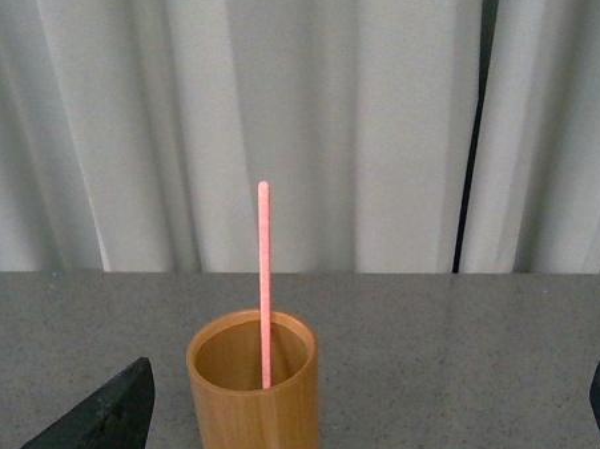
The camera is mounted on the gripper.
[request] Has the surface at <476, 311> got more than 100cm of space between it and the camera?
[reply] no
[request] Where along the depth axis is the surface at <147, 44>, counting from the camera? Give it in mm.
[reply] The z-distance from the camera to the surface at <147, 44> is 575mm.
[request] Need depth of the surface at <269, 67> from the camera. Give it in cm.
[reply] Measured from the camera, the surface at <269, 67> is 53.8cm away.
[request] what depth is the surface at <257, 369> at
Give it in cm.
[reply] Looking through the camera, the surface at <257, 369> is about 37.6cm away.
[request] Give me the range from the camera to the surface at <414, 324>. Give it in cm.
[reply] The surface at <414, 324> lies at roughly 55.0cm from the camera.
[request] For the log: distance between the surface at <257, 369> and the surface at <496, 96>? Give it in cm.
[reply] The surface at <496, 96> lies at a distance from the surface at <257, 369> of about 37.2cm.
